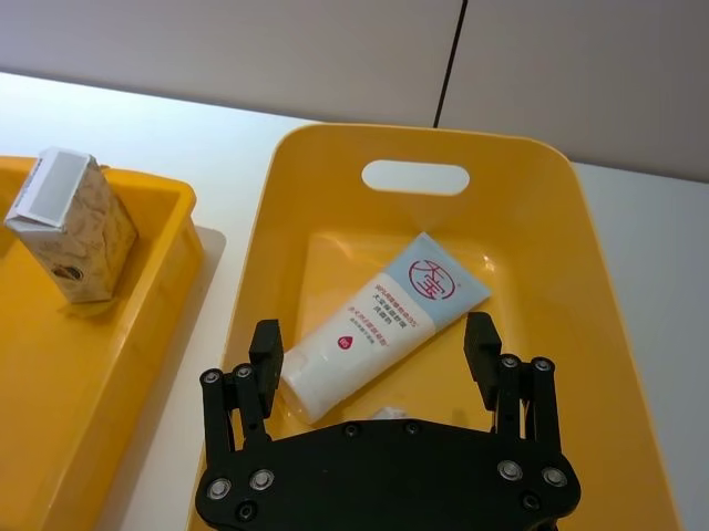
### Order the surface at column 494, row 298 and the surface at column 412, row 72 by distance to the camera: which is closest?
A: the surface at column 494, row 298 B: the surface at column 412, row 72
A

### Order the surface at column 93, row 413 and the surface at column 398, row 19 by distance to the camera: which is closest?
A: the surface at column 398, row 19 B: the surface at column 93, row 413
B

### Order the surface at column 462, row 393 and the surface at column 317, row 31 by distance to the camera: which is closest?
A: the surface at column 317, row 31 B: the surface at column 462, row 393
B

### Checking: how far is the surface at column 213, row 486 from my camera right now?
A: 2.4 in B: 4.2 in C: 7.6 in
B

